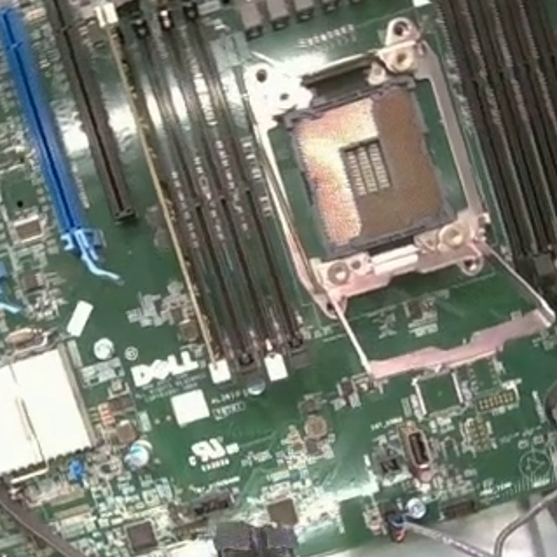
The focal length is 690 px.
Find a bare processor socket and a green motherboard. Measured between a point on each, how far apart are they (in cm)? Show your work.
Bare processor socket: pixel (372, 175), depth ≈ 26.8 cm
Green motherboard: pixel (191, 386), depth ≈ 27.8 cm
Offset in the image plane ≈ 10.9 cm
Depth offset = 27.8 − 26.8 = 1.0 cm
Distance = √(offset in the image plane² + depth offset²) = √(10.9² + 1.0²) = 10.9 cm
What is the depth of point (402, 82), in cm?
26.3
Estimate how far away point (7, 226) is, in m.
0.277
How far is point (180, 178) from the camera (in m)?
0.270
